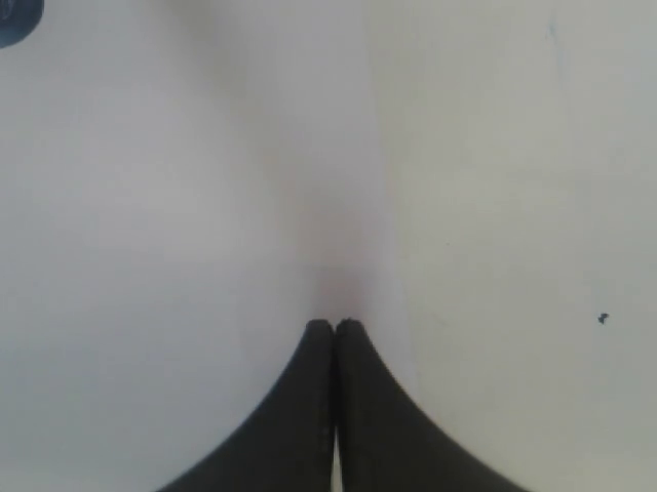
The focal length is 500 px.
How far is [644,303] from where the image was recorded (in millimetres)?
145

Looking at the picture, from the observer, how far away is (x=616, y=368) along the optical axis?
0.462ft

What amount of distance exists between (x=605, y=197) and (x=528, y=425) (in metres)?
0.069

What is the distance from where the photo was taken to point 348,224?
0.136 meters

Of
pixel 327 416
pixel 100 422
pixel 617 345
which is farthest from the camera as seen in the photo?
pixel 617 345

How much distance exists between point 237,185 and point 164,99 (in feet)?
0.098

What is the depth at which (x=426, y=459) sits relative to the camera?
0.215 ft

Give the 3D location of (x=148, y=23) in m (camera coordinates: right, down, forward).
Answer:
(-0.048, -0.054, 0.137)

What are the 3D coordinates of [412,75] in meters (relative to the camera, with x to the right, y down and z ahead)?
(0.025, -0.043, 0.147)

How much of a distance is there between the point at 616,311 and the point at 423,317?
0.056m

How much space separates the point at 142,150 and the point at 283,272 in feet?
0.160

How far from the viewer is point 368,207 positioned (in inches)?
5.43

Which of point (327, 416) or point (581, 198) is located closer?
point (327, 416)

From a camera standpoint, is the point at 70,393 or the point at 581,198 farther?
the point at 581,198

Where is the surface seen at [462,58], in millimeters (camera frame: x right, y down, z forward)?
(40, -48, 150)

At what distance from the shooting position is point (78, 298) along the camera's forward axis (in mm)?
125

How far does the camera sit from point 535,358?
138 millimetres

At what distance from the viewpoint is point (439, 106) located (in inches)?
5.77

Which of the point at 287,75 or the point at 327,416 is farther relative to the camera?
the point at 287,75

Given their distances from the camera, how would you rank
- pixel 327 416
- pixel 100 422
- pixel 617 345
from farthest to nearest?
pixel 617 345 → pixel 100 422 → pixel 327 416

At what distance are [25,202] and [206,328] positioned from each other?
55 mm

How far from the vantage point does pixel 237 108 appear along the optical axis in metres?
0.137

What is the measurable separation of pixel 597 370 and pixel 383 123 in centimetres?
9.0
